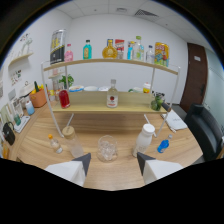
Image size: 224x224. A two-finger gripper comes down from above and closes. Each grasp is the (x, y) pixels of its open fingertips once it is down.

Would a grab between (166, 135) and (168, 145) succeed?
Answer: Yes

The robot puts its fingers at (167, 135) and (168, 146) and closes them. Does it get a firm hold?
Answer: Yes

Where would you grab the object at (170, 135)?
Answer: [[166, 136], [169, 145]]

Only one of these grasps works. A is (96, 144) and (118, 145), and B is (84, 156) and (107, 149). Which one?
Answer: A

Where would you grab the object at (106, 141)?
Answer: [[95, 149], [120, 148]]

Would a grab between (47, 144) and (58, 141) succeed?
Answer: Yes

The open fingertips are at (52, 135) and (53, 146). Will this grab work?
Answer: Yes

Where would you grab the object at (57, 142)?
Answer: [[50, 146], [56, 135]]

